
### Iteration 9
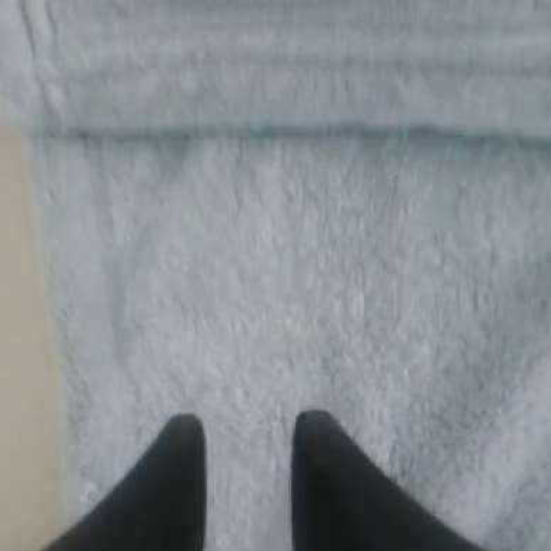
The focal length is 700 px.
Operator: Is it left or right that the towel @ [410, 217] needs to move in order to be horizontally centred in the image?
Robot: left
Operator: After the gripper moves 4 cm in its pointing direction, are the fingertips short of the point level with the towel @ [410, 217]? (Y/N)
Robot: Y
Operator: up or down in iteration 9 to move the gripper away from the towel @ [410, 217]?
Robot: down

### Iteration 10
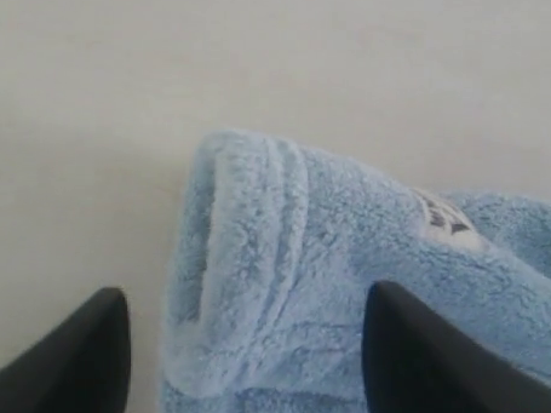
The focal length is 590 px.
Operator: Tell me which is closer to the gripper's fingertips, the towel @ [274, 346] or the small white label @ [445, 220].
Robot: the towel
